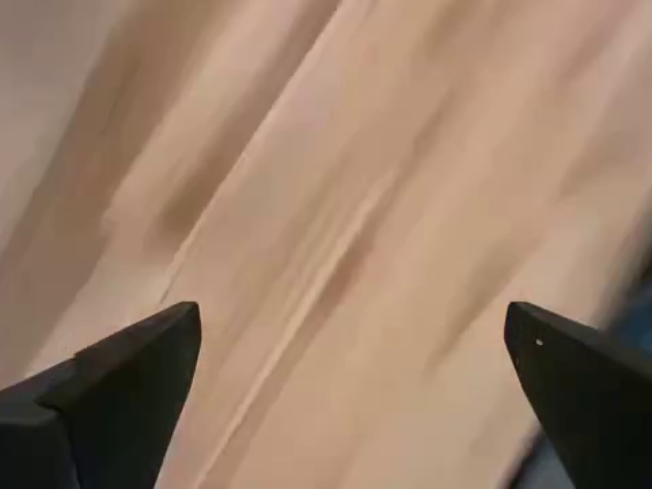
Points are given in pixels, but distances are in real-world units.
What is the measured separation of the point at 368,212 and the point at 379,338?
8.6cm

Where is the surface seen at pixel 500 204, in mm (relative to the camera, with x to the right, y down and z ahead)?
(125, -29, 318)

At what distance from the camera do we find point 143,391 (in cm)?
7.8

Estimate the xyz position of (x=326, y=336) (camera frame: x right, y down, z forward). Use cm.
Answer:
(0.0, 5.9, 28.4)

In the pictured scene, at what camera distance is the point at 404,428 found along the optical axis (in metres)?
0.315

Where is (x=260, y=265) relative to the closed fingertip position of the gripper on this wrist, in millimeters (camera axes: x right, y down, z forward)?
(-47, -7, 153)

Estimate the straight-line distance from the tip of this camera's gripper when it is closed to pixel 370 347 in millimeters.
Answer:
194

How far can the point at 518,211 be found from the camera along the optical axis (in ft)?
1.066

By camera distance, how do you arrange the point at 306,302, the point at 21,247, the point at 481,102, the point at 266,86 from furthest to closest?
the point at 481,102 > the point at 306,302 > the point at 266,86 > the point at 21,247

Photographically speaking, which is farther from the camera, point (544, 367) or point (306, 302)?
point (306, 302)

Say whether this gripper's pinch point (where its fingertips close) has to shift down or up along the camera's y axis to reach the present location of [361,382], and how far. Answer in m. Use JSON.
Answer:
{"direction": "down", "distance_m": 0.073}

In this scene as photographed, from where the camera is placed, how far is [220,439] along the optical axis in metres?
0.267

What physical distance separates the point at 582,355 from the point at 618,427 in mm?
13

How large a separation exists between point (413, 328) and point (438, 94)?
0.158m

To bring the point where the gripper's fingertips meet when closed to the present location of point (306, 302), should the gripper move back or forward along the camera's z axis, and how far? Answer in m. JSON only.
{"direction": "forward", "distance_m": 0.166}

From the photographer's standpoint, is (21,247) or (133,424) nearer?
(133,424)

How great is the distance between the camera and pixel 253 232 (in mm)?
258

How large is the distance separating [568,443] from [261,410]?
0.219m

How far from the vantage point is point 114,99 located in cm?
22.4

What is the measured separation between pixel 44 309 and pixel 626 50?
436 mm

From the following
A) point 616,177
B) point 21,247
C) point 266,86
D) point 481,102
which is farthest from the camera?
point 616,177

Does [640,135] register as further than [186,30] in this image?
Yes

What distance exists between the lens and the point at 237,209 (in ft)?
0.831

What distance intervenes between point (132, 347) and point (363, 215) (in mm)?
214

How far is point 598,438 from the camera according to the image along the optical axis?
7.7cm

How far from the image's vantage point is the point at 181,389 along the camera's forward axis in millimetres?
95

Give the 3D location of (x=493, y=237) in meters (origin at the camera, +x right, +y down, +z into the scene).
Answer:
(0.121, -0.005, 0.320)
